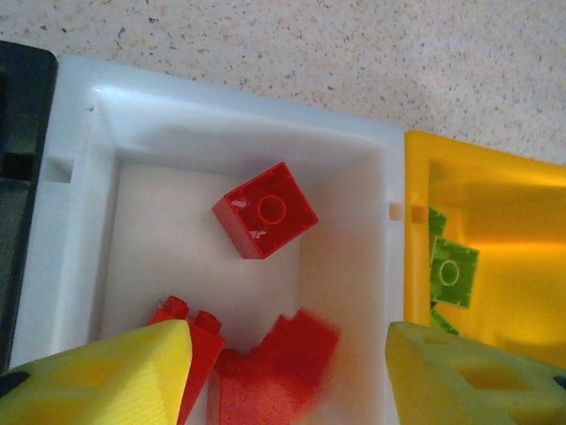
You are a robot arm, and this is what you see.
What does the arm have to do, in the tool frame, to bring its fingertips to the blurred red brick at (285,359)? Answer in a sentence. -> The fingertips will meet the blurred red brick at (285,359) after a gripper-frame move of 0.1 cm left, 5.8 cm down and 4.2 cm forward.
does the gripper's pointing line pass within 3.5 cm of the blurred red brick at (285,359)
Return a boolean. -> False
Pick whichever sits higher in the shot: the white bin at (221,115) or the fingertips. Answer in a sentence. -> In the shot, the white bin at (221,115) appears higher than the fingertips.
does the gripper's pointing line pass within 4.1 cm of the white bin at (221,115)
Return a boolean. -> False
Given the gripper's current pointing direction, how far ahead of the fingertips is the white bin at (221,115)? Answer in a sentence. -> Moving straight along its axis, the tool tip reaches the level of the white bin at (221,115) after 4.9 cm.
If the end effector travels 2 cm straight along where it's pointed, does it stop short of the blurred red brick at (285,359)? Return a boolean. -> True
